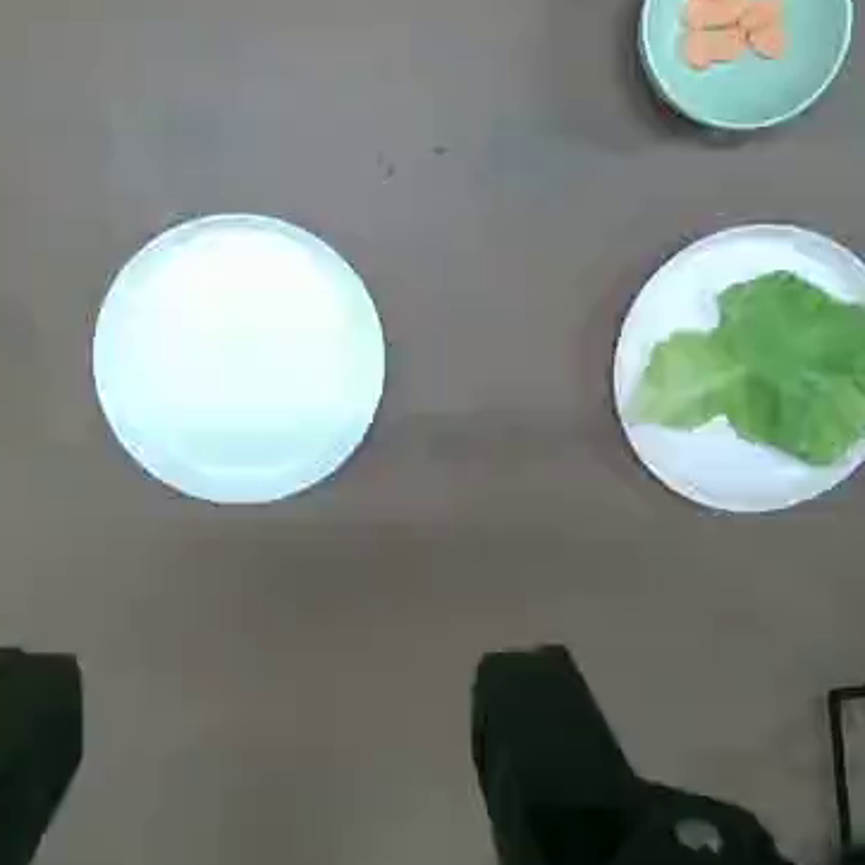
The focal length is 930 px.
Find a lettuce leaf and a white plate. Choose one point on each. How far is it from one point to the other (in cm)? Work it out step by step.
Lettuce leaf: at (782, 366), depth: about 58.7 cm
White plate: at (708, 462), depth: about 59.9 cm
Gap across the image: about 7.5 cm
Depth gap = 59.9 - 58.7 = 1.2 cm
Straight-line distance = sqrt(gap across the image^2 + depth gap^2) = sqrt(7.5^2 + 1.2^2) = 7.6 cm
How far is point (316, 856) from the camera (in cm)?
65.4
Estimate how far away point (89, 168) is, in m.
0.589
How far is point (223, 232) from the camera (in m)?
0.581
